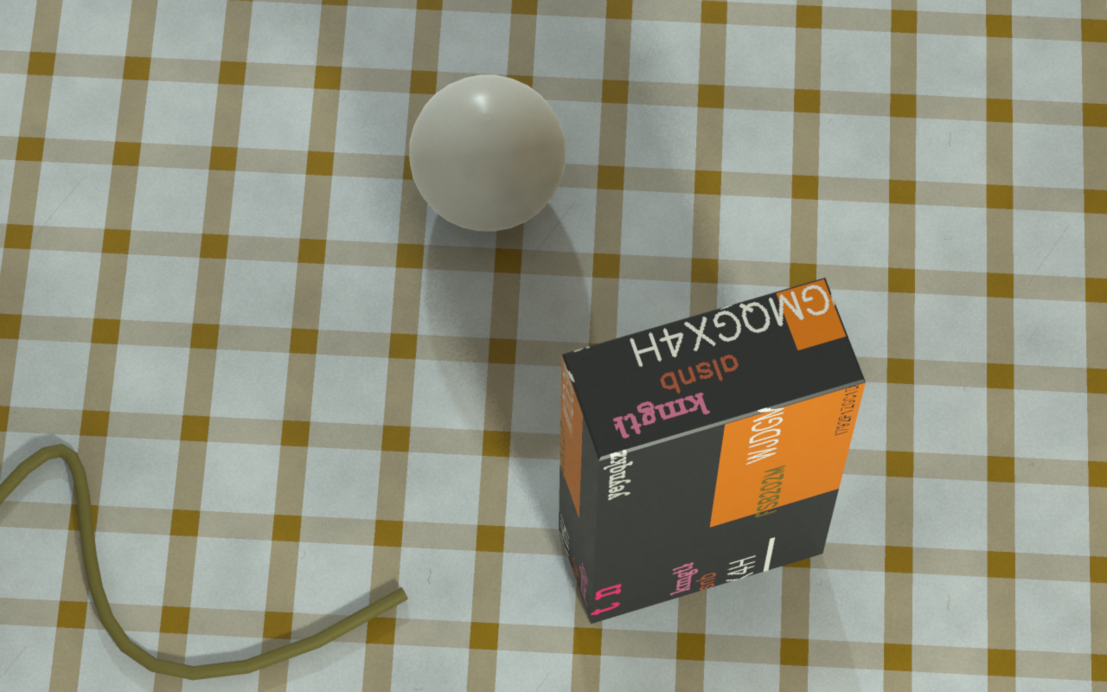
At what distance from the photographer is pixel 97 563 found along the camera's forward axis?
3.621ft

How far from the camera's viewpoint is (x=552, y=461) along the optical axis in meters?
1.124

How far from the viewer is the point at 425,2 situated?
119.7 cm

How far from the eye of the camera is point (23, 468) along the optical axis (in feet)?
3.663

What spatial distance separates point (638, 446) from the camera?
0.956 meters

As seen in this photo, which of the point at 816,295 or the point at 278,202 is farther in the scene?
the point at 278,202

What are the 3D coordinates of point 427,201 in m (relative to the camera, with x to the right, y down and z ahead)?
(-0.045, -0.052, 1.136)

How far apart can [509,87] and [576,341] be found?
0.312 ft

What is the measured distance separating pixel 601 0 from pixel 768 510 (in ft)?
0.805

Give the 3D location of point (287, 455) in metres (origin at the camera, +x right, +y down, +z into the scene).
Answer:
(-0.095, 0.039, 1.124)

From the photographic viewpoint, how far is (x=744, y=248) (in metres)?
1.157

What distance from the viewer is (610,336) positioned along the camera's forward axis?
3.750ft

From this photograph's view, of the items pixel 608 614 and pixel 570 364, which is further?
pixel 608 614

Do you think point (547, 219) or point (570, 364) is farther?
point (547, 219)

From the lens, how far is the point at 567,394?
3.221 feet

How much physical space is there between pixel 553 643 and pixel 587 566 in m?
0.049

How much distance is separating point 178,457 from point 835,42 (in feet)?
0.964

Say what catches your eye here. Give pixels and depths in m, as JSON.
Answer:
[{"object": "box", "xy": [705, 448], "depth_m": 0.974}]
